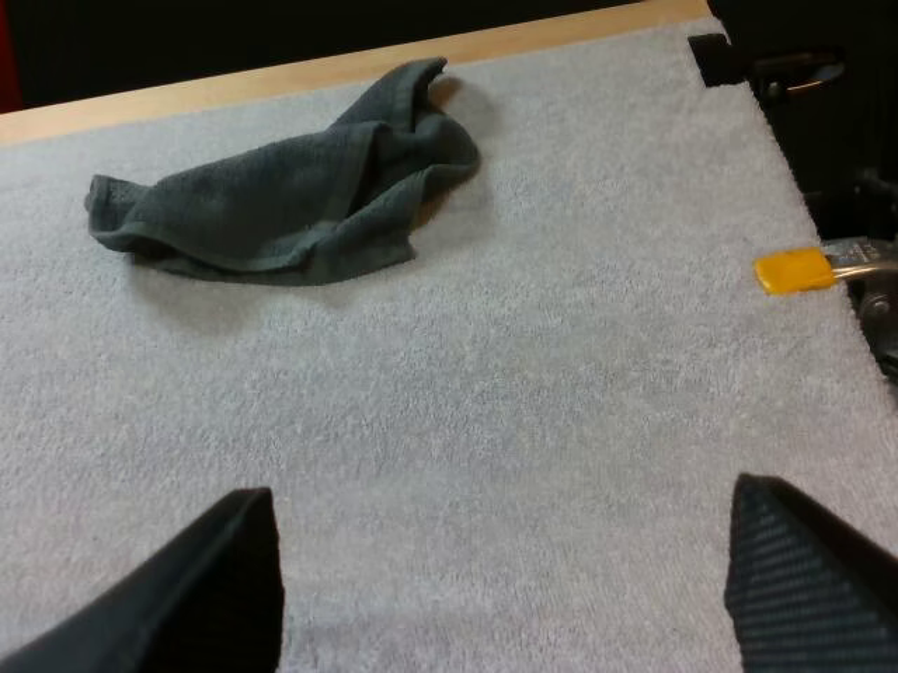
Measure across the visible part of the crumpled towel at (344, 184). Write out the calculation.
True size ≈ 22.1 cm
Endpoints: (133, 260), (470, 139)
Size in pixels = sqrt((470 - 133)^2 + (260 - 139)^2) = 358 px
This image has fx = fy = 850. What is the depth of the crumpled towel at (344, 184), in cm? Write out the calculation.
Depth = focal length * true size / size in pixels = 850 * 22.1 / 358 = 52.5 cm
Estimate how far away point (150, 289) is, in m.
0.508
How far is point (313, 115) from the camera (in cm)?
60.1
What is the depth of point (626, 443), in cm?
37.3
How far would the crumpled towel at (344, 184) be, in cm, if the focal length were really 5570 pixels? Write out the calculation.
Depth = focal length * true size / size in pixels = 5570 * 22.1 / 358 = 343.8 cm
